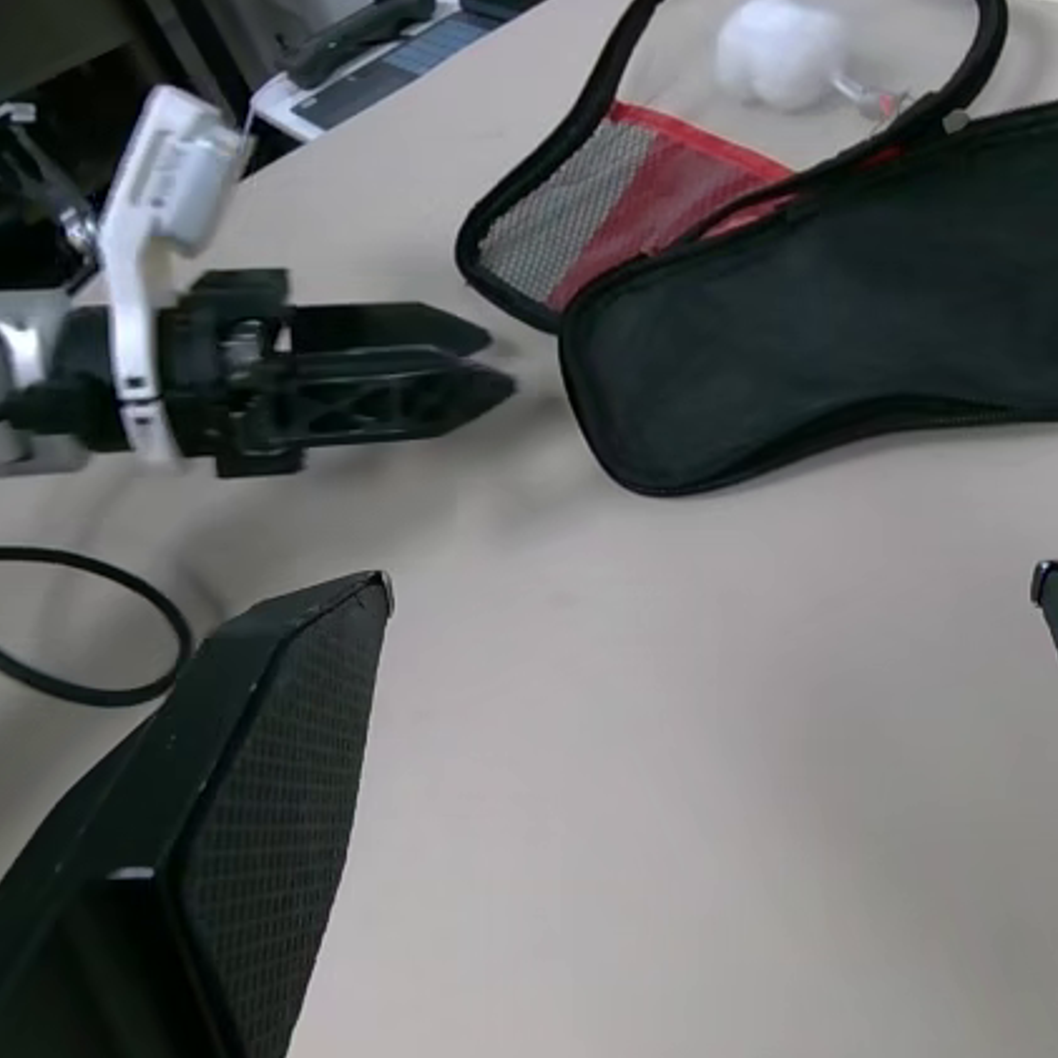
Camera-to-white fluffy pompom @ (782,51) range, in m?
Close to 0.460 m.
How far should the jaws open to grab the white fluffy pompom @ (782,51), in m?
About 0.064 m across.
